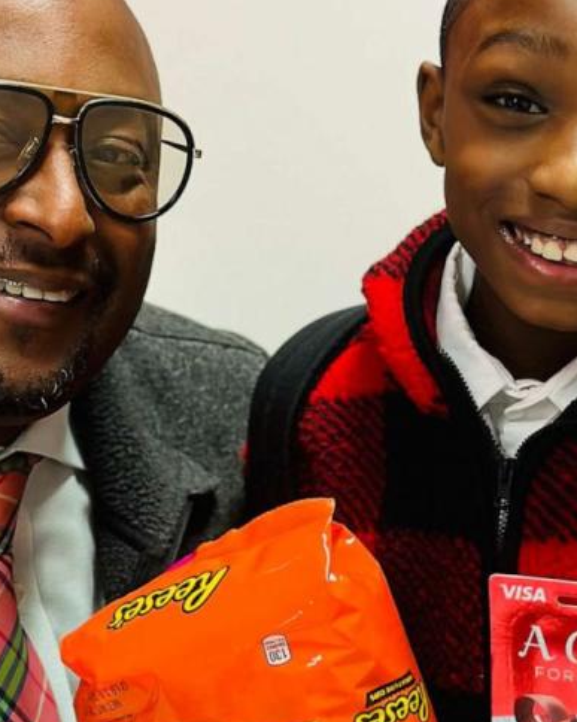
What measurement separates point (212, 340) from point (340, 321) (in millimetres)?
305

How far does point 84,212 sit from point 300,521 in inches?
11.6

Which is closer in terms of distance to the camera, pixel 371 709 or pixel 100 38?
pixel 371 709

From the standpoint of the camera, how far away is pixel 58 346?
1.28m

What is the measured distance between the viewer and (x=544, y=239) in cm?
106

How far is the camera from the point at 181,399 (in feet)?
5.10

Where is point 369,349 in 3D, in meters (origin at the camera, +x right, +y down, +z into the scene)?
(0.06, -0.01, 1.30)

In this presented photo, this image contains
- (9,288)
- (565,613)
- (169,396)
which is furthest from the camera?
(169,396)

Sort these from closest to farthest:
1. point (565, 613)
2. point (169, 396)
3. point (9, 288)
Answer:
point (565, 613) → point (9, 288) → point (169, 396)

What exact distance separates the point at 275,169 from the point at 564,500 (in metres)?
1.05

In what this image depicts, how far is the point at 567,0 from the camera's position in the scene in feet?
3.37

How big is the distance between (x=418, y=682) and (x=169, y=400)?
20.1 inches

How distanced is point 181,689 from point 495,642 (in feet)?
0.72

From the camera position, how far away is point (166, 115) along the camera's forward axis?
1313 mm

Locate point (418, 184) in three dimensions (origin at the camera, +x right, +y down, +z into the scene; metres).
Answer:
(0.16, -0.22, 2.01)

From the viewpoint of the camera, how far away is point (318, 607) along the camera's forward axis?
1086 mm

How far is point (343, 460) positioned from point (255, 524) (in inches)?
4.8

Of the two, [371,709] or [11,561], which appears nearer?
[371,709]

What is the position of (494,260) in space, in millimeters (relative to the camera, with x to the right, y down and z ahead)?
(136, -66, 1085)

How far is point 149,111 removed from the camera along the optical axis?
1.31 metres

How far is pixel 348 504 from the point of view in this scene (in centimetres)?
125

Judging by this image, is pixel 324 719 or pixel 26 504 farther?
pixel 26 504

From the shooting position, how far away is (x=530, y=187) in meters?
1.04
